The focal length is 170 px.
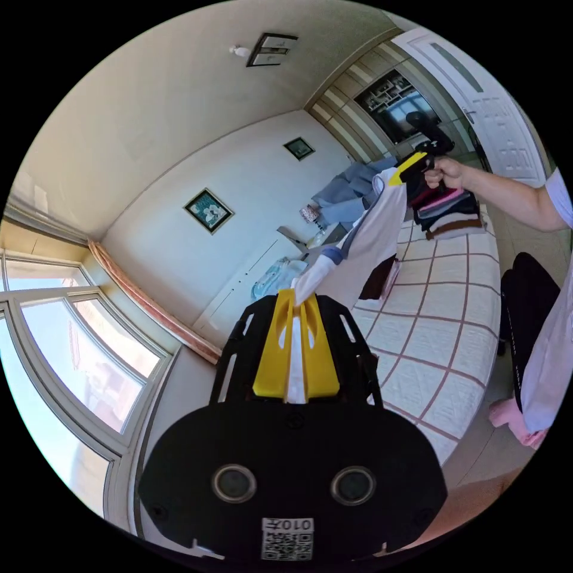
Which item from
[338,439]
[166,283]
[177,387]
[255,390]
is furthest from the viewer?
[166,283]

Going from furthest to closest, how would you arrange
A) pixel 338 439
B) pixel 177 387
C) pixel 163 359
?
pixel 163 359 → pixel 177 387 → pixel 338 439

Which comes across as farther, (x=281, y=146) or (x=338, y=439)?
(x=281, y=146)

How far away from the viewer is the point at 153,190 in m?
1.643

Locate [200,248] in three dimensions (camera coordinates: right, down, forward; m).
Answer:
(-1.167, -0.596, 2.008)

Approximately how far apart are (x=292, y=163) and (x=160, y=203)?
7.329 feet

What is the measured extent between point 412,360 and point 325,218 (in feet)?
7.886

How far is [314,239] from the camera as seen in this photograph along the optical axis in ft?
8.103

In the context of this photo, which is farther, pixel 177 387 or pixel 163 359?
pixel 163 359

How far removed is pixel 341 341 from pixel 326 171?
140.69 inches

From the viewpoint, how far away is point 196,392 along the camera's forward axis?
1.160m

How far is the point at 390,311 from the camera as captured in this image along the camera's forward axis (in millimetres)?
696

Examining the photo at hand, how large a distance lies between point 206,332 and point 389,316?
6.931 feet

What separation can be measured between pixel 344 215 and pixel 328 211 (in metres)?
0.249

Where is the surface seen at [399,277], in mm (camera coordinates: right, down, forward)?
(594, -84, 785)

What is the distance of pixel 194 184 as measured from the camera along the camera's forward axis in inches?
73.99

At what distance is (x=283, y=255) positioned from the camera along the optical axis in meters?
2.334

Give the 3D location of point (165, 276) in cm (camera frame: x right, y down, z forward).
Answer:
(-161.8, -21.9, 183.8)

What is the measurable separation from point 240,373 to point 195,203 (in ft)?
8.489

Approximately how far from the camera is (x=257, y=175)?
7.265ft

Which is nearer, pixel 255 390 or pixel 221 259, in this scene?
pixel 255 390

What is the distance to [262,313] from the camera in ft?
0.332

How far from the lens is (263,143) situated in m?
2.194
